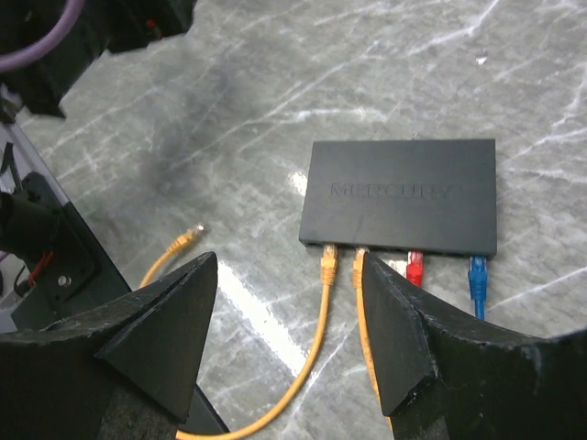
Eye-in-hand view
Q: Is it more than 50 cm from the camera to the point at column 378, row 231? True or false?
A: False.
